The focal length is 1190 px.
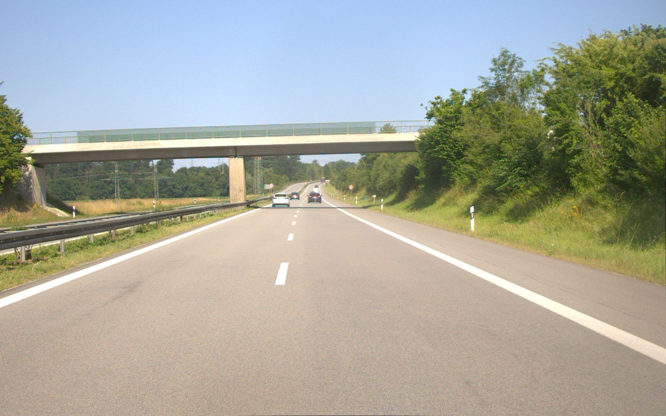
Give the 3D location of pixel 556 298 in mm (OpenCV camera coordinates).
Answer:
(3166, 1314, 16639)

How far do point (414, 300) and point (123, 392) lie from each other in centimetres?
778

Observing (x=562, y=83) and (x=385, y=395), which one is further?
(x=562, y=83)

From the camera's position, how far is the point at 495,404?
8.43 m

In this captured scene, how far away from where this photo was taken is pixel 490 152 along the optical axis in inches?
2818

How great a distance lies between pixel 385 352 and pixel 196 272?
434 inches

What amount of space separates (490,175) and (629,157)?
31764 mm

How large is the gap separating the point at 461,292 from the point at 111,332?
6421 mm

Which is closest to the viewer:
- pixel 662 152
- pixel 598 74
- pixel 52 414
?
pixel 52 414

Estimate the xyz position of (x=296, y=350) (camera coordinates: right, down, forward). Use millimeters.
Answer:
(-324, 1381, 11271)

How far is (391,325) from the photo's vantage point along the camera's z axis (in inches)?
526

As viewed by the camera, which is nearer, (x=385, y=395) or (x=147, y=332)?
(x=385, y=395)

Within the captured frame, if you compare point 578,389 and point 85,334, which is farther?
point 85,334

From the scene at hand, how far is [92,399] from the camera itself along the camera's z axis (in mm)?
8552

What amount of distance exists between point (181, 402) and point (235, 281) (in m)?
11.2

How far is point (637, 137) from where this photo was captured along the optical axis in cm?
3999

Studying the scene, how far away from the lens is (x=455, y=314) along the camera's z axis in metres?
14.4

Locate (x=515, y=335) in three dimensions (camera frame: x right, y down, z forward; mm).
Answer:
(1928, 1365, 12414)

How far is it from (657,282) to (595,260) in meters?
5.32

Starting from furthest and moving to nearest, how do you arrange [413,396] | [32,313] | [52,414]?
[32,313], [413,396], [52,414]

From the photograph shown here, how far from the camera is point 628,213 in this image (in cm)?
3839

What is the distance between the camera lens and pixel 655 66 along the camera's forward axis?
48.3 m

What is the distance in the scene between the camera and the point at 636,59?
50.5 metres
